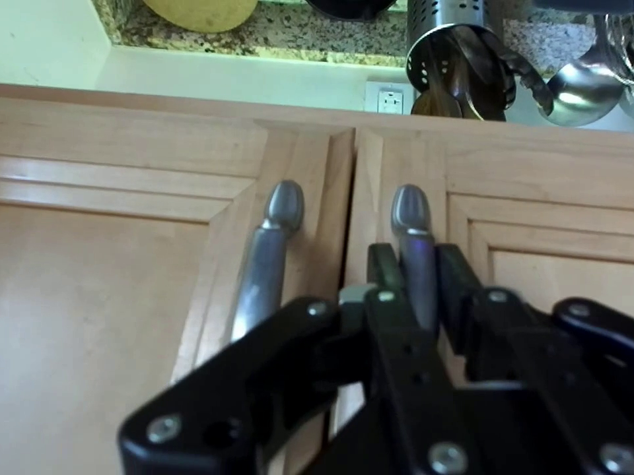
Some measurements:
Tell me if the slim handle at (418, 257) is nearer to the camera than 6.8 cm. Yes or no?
no
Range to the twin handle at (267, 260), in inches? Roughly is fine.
6 in
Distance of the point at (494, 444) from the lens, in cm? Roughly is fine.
8 cm
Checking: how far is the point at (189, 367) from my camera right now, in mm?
178 mm
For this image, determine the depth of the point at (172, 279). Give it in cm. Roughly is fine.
20 cm
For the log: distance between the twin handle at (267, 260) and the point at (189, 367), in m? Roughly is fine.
0.05 m
